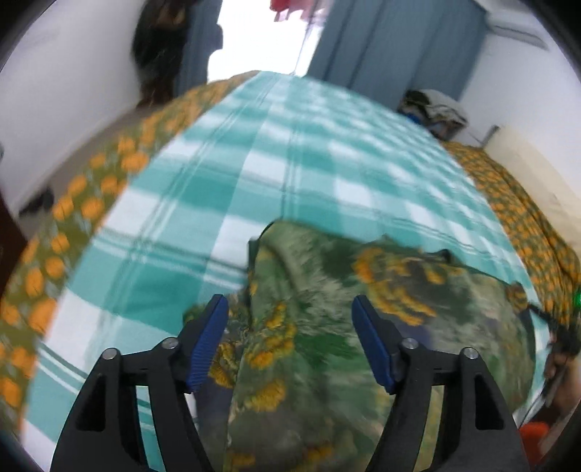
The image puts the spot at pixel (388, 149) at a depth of 597 mm.
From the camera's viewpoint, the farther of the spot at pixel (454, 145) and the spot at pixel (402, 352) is the spot at pixel (454, 145).
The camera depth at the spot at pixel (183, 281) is 201 mm.
